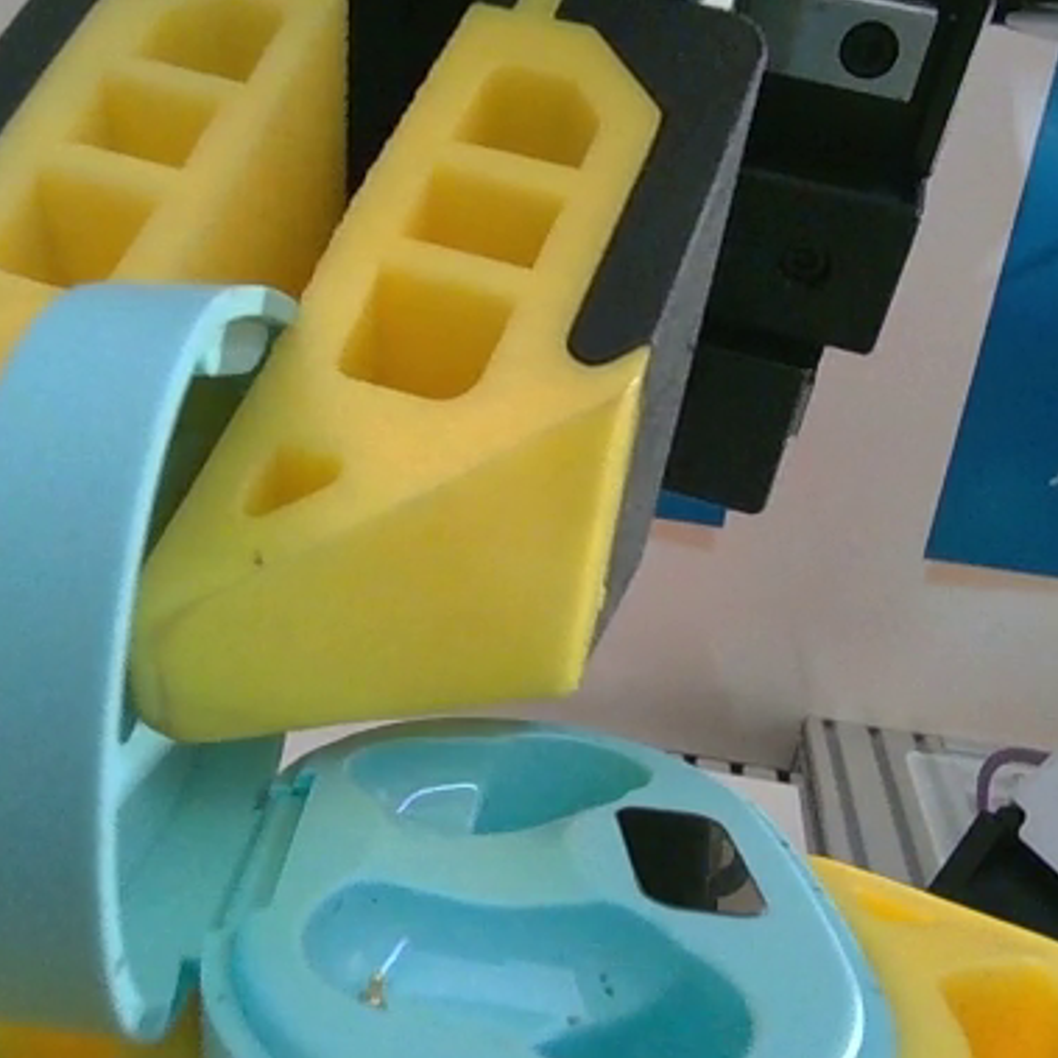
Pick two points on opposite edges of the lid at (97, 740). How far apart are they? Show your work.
Real size ≈ 4.2 cm
Edges: (88, 1029), (112, 284)
Apparent size = √((112 − 88)² + (1029 − 284)²) = 745 px
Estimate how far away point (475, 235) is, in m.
0.084
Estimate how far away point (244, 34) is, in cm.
9.7
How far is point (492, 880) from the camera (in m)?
0.073
